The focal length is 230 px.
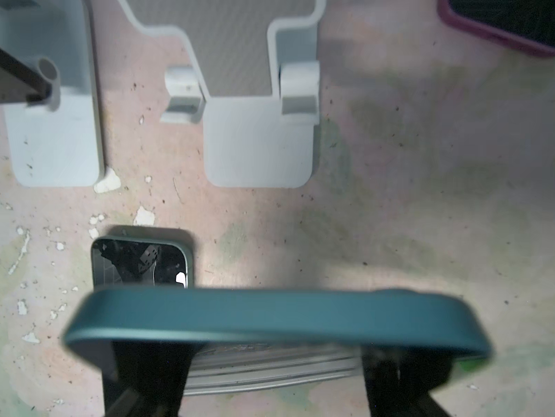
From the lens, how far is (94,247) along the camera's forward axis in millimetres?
155

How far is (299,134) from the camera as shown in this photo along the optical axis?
5.48 inches

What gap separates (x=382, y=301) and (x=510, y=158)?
158 mm

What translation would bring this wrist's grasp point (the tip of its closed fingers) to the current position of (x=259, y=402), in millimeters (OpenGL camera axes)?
(-10, -82, -78)

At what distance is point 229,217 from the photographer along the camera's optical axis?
0.508 ft

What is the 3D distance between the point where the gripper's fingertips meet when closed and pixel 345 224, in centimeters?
8.6

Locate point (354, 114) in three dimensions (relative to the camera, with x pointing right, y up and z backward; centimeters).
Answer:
(4.5, 5.2, -14.2)

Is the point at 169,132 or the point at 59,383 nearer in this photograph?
the point at 169,132

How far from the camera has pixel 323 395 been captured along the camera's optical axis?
0.162 metres

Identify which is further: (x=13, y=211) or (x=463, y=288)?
(x=13, y=211)

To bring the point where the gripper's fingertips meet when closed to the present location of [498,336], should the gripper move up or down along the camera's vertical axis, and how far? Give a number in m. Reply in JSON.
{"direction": "down", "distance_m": 0.020}

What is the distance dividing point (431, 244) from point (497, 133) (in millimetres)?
67

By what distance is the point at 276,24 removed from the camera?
76mm

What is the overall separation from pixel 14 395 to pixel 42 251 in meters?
0.129

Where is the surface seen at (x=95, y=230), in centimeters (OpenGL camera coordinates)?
(-13.2, -1.5, -16.5)

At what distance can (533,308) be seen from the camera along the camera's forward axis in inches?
5.68

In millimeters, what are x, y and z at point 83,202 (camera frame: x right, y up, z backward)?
(-139, 4, -163)

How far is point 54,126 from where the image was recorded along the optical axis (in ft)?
0.491

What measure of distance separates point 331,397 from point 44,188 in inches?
9.76

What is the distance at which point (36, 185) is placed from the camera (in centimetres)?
15.6

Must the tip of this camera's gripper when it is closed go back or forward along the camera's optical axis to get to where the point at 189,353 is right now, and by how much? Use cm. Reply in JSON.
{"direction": "back", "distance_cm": 1.9}

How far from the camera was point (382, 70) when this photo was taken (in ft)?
0.455

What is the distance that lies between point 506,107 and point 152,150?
0.211 meters

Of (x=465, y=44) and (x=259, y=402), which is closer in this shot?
(x=465, y=44)

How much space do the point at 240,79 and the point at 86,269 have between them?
173 mm
